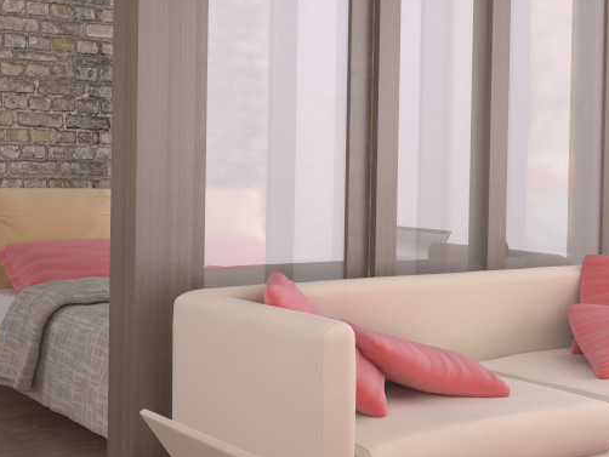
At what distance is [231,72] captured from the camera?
379 cm

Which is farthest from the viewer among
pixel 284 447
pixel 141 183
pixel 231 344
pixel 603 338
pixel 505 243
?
pixel 505 243

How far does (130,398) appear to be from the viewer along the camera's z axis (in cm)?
356

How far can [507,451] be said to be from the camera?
3025 mm

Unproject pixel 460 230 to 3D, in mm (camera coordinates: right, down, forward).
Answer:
(635, 11, 4352)

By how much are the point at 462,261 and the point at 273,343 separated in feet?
5.36

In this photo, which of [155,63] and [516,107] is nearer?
[155,63]

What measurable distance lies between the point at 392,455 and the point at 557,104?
2.24 m

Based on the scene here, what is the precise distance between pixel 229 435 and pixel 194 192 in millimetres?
954

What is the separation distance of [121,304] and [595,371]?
5.30ft

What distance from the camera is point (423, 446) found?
2.87 metres

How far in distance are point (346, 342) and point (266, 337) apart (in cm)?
31

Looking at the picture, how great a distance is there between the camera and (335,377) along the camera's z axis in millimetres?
2713

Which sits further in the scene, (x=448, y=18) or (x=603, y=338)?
(x=448, y=18)

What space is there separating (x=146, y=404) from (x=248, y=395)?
646mm

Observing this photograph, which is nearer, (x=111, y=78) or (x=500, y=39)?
(x=500, y=39)

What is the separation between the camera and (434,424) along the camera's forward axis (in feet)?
9.71

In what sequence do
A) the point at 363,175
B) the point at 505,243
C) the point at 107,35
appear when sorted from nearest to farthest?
the point at 363,175 < the point at 505,243 < the point at 107,35

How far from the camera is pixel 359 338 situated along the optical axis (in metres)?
3.31

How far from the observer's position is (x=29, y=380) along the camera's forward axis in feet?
15.8

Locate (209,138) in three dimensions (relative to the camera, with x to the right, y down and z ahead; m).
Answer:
(-0.33, -0.31, 3.76)

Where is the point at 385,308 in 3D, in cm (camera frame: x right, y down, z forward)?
(28, 28, 378)

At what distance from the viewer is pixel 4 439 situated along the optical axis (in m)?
4.60
